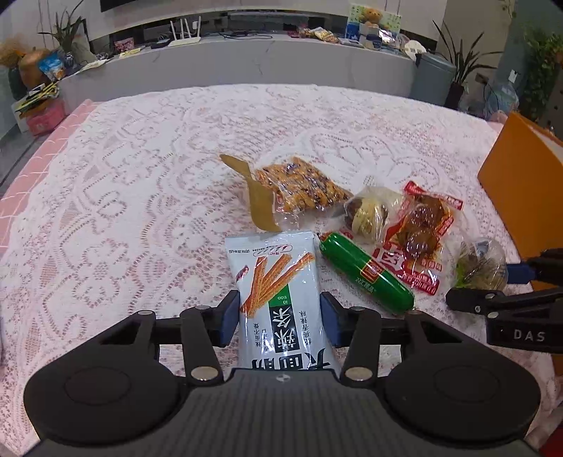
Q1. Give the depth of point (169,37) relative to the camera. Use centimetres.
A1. I'd say 121.5 centimetres.

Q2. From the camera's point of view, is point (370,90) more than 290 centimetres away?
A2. no

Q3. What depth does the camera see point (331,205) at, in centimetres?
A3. Somewhere near 21.2 centimetres.

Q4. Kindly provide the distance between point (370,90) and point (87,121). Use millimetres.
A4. Approximately 1622 millimetres.

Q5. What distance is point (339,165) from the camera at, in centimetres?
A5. It's 27.3 centimetres away.

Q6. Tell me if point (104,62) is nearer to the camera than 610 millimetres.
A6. no

